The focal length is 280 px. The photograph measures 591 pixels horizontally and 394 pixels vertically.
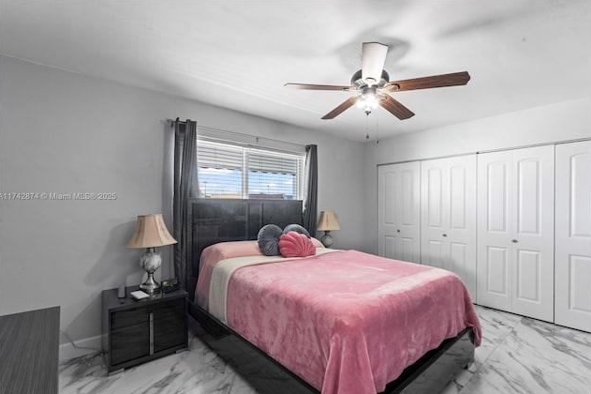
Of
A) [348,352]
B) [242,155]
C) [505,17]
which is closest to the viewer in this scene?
[348,352]

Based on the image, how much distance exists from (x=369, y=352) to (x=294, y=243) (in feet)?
5.17

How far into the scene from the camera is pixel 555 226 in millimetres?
3176

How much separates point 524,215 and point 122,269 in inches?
175

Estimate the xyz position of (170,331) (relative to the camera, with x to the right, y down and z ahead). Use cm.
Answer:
(-108, 117, 247)

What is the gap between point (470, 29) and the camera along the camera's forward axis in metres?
1.84

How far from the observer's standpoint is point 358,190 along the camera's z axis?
509 centimetres

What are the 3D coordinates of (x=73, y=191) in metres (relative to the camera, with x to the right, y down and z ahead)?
(-1.92, -0.05, 2.47)

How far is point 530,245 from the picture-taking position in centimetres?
335

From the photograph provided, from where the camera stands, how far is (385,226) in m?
4.84

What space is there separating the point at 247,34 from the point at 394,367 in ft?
7.41

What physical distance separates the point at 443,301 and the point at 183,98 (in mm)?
3104

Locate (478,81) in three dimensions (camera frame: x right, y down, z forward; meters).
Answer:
(1.68, -1.06, 2.61)

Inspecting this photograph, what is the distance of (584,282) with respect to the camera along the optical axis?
3.00m

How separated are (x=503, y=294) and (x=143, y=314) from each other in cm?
404

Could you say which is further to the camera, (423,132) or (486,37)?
(423,132)

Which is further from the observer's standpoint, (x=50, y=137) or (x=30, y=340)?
(x=50, y=137)

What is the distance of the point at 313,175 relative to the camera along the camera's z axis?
4.19 metres

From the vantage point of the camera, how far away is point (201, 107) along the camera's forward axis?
321cm

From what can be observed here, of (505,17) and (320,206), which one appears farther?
(320,206)

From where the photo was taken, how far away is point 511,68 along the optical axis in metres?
2.37

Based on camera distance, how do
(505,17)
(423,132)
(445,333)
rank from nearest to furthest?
(505,17) < (445,333) < (423,132)

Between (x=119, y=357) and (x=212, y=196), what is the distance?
1.70m
